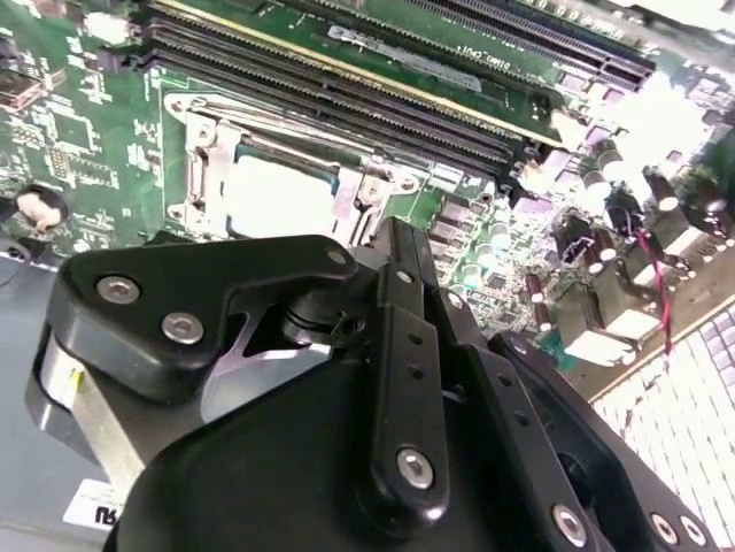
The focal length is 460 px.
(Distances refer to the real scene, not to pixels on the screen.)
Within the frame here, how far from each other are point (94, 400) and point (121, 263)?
0.023m

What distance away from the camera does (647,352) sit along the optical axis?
187mm

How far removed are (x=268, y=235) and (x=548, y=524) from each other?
16.8 cm

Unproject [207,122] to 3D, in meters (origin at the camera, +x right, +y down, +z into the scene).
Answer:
(-0.060, -0.057, 0.172)

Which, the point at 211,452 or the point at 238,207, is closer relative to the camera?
the point at 211,452

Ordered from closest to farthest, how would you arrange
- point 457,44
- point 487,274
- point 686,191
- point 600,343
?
point 457,44, point 686,191, point 600,343, point 487,274

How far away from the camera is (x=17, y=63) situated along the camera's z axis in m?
0.172

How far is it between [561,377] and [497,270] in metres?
0.101

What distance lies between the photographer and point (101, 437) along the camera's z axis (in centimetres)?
7.0

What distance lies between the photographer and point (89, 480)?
0.621 feet

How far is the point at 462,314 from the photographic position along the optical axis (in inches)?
4.77

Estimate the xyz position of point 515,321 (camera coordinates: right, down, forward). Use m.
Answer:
(0.077, 0.025, 0.235)

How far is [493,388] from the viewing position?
88 millimetres

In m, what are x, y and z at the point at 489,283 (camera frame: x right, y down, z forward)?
(0.059, 0.005, 0.218)

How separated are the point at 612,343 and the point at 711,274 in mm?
45

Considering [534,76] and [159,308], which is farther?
[534,76]

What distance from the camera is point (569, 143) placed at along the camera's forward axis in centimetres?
14.6

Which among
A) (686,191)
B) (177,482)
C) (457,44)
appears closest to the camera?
(177,482)

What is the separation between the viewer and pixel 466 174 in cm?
17.7

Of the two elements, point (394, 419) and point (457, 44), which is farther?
point (457, 44)

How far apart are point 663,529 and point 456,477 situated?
3.8 cm

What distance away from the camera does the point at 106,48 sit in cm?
14.5

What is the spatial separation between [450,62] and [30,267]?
24.1 cm
